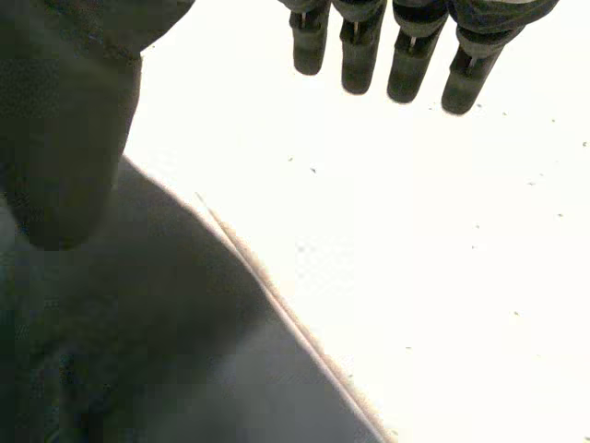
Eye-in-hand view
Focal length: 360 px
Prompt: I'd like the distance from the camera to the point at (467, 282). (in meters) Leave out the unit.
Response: 0.478

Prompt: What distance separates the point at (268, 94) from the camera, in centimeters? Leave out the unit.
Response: 55.5

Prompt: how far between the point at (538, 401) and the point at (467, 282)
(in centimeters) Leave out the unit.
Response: 16.8

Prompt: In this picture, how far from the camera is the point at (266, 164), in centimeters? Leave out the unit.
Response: 55.4

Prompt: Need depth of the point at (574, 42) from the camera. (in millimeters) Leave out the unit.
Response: 449

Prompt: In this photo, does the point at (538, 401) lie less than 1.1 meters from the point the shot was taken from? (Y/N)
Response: Y

